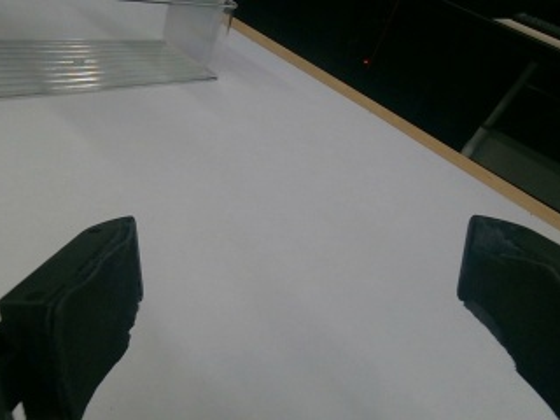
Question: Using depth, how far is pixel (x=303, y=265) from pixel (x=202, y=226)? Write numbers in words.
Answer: seven centimetres

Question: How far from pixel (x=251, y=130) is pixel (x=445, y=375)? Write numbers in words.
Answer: twenty-three centimetres

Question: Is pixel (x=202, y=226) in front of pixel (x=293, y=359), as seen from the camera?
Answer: no

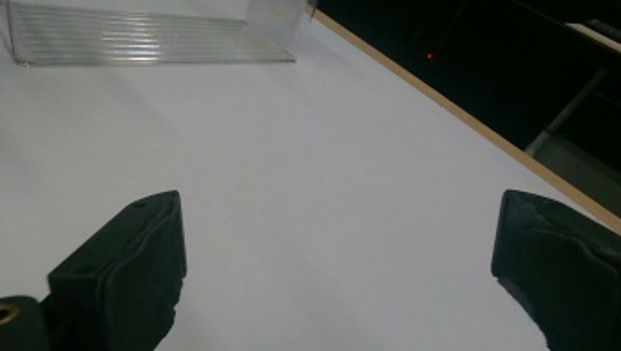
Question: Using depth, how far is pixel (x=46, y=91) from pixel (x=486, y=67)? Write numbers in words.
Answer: one hundred seventy-two centimetres

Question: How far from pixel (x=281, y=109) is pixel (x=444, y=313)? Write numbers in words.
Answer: twenty centimetres

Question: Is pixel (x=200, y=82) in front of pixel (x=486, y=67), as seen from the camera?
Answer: yes

